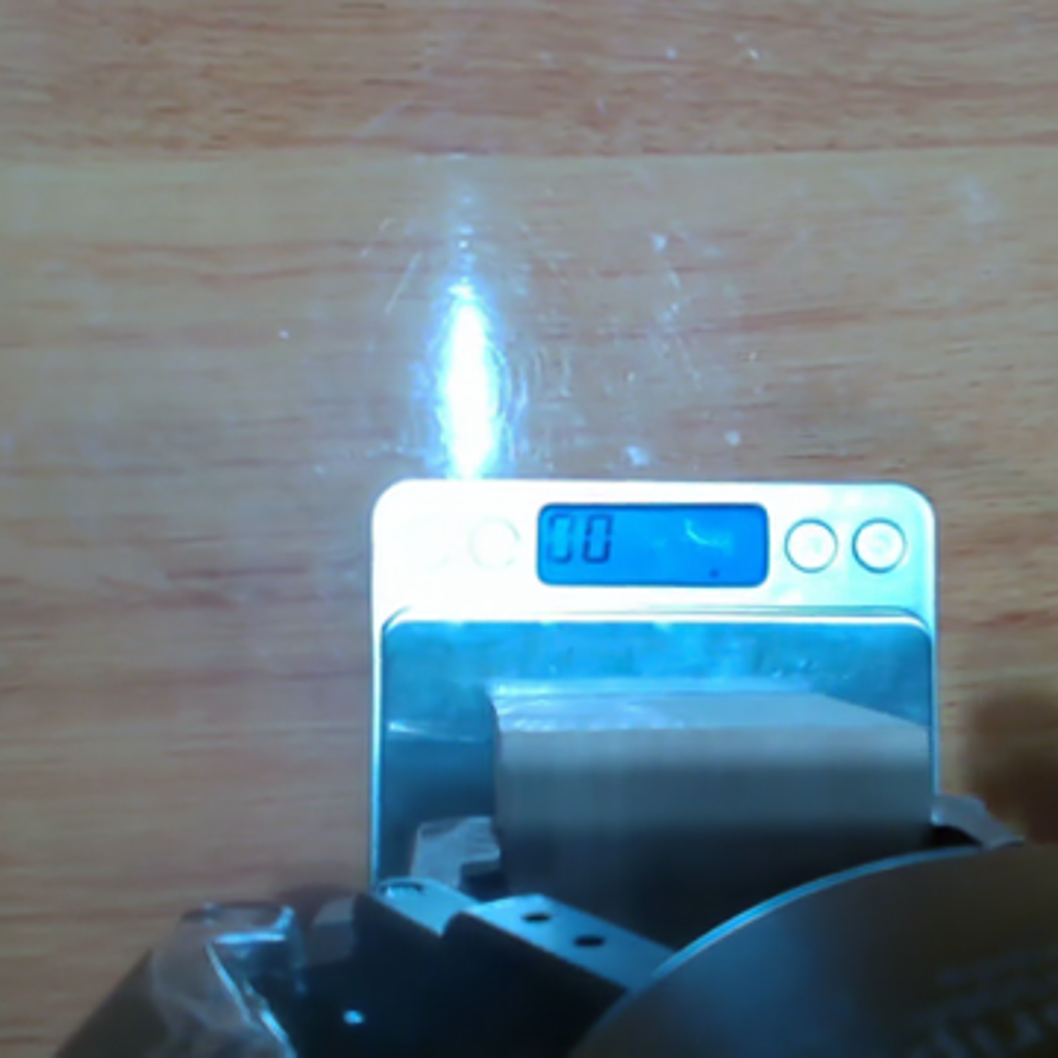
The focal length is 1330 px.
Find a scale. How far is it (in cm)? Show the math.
Location: (736, 598)
Opposite edges: (374, 680), (936, 680)
Apparent span = 936 - 374 = 562 px
True span ≈ 10.3 cm
Depth = focal length × true span / apparent span = 1330 × 10.3 / 562 = 24.4 cm
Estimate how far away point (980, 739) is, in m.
0.258
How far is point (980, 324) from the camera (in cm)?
26.1
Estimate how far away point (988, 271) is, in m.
0.262
